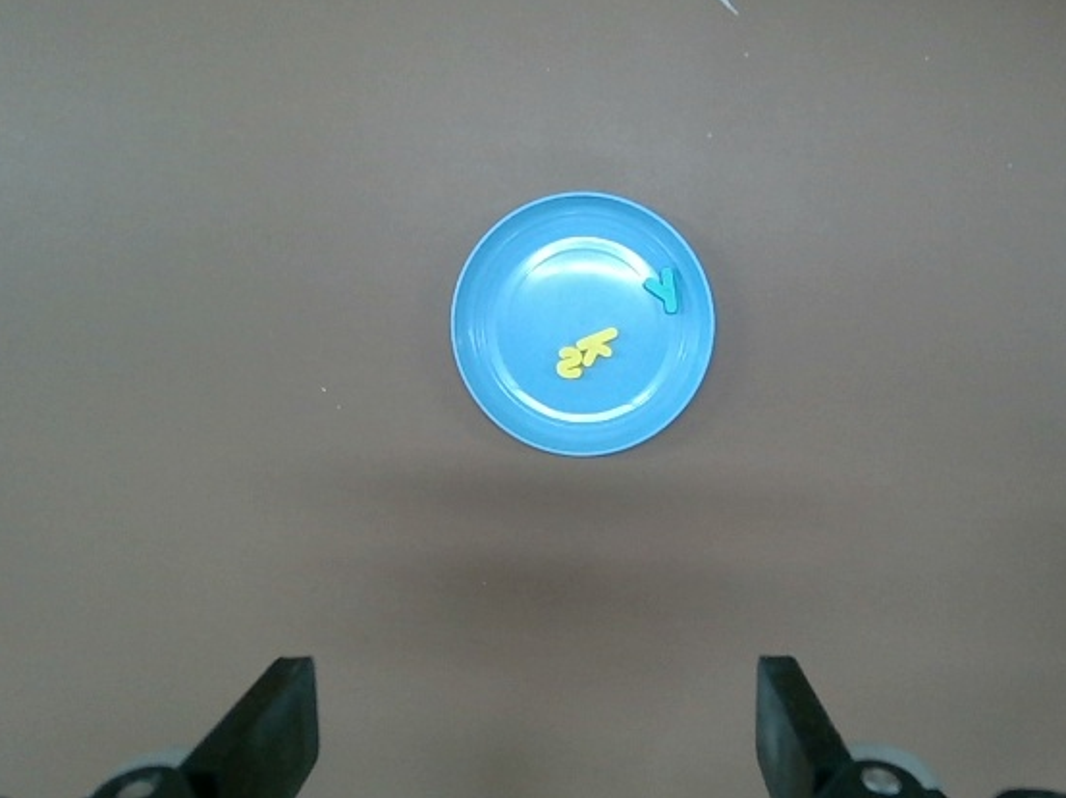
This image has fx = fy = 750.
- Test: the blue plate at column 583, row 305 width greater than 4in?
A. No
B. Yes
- B. Yes
